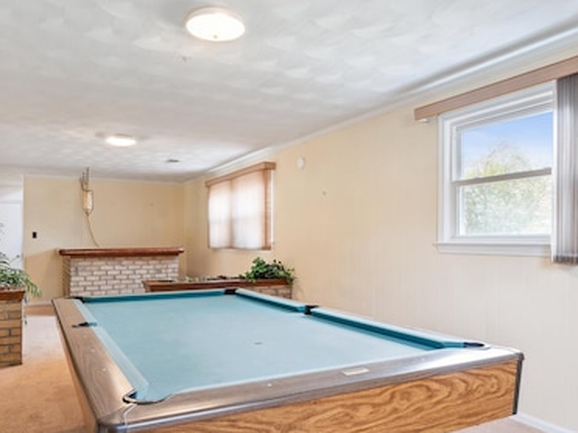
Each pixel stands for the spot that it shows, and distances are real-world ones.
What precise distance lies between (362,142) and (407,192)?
0.76 m

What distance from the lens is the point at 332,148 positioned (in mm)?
4604

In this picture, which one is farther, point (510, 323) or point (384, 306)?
point (384, 306)

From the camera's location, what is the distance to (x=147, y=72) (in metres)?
3.14

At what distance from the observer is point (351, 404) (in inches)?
46.5

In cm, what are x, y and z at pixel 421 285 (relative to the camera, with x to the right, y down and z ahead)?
(99, 53, 346)

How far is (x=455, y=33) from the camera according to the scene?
257 cm

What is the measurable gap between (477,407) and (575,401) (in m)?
1.52

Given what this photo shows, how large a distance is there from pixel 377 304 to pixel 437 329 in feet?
2.18

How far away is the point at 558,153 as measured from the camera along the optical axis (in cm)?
257

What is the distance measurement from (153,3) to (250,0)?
45 cm

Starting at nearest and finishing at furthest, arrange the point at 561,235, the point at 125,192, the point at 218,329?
the point at 218,329, the point at 561,235, the point at 125,192

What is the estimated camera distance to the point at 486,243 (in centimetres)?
300

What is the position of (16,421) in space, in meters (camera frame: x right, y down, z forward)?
(-1.68, 1.26, 2.74)

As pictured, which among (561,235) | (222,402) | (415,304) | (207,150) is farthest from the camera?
(207,150)

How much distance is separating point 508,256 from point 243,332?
1.79m

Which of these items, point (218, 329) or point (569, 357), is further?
point (569, 357)

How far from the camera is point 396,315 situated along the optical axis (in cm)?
367

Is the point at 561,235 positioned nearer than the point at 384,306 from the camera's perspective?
Yes

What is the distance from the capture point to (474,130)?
10.7 feet

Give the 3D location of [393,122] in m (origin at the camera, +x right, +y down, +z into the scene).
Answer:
(0.84, -0.74, 3.86)

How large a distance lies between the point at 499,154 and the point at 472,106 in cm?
36

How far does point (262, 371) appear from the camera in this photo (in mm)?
1365
